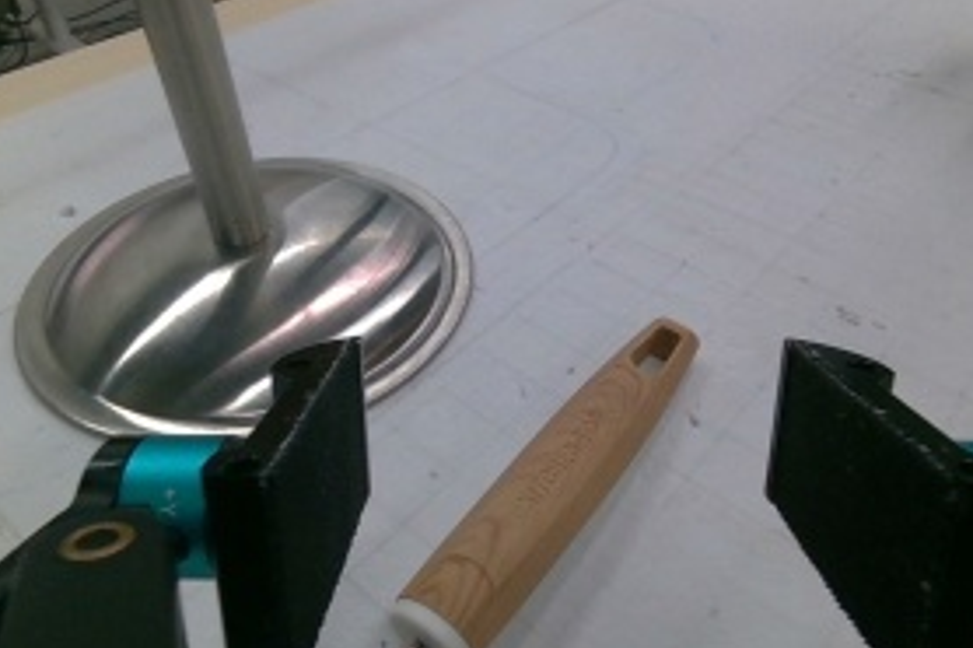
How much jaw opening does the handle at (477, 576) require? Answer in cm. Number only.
2.1
